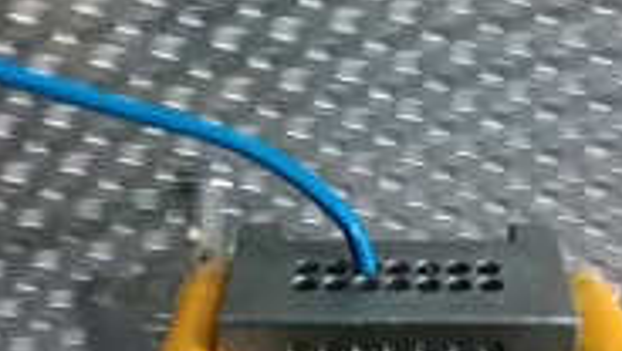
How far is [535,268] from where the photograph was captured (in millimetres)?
118

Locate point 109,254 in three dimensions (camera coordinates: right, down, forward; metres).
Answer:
(-0.074, 0.029, 0.382)

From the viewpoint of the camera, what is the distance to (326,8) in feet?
1.083

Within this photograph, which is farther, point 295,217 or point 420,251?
point 295,217

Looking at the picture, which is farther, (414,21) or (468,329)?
(414,21)

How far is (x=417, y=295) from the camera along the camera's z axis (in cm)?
11.5

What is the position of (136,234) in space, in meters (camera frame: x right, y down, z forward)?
(-0.063, 0.021, 0.377)

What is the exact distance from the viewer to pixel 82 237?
1.238ft

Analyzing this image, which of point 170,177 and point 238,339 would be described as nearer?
point 238,339

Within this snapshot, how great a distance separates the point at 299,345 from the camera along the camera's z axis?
11.3 centimetres

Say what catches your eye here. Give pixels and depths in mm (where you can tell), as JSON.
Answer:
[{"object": "blue cable", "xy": [5, 75]}, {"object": "grey connector", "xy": [393, 302], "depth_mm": 114}]

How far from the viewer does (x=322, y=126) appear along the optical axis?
35.6 centimetres

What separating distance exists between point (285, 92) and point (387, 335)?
0.790 ft

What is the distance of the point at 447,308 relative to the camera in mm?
112

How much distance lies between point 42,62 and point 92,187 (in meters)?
0.051

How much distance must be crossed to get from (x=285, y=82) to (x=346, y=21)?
0.030m

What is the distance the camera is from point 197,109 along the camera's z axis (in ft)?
1.144

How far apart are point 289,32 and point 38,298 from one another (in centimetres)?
14.3
